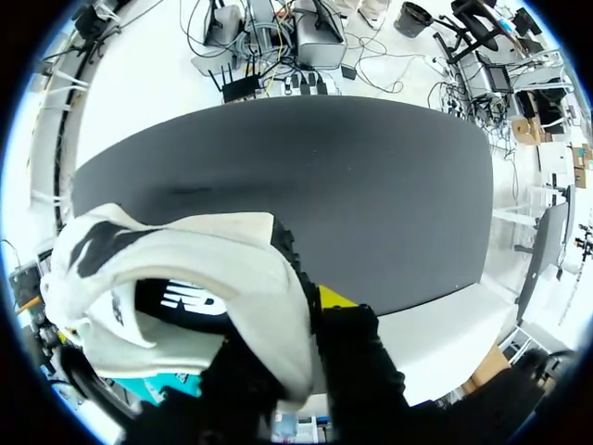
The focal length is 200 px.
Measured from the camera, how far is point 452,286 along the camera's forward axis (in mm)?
330

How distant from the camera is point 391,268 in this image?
315mm

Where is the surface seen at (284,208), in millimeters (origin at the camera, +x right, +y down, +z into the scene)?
(-24, -15, 293)

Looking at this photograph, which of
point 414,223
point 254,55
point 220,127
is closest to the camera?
point 220,127

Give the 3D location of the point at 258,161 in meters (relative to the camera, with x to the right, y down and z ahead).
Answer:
(-0.065, -0.085, 0.282)

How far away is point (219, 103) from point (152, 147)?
0.88 meters

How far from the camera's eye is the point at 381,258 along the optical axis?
31.1 cm

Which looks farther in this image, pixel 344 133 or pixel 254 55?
pixel 254 55

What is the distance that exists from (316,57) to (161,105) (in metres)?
1.06

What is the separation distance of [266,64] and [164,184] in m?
0.91

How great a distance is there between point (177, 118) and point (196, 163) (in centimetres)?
10.5

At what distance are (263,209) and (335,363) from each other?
255mm

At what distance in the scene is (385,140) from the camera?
0.919ft

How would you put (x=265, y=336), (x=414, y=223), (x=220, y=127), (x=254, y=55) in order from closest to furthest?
(x=265, y=336) → (x=220, y=127) → (x=414, y=223) → (x=254, y=55)

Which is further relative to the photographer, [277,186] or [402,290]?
[402,290]

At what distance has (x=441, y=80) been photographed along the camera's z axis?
917 millimetres

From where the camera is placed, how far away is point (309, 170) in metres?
0.28

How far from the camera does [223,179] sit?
0.28 meters

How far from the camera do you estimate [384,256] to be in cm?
31.1

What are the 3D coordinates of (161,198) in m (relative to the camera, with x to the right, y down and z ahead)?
(-0.252, -0.034, 0.286)

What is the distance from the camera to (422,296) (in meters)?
0.33

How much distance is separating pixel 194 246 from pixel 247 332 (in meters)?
0.04

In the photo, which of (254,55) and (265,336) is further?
(254,55)
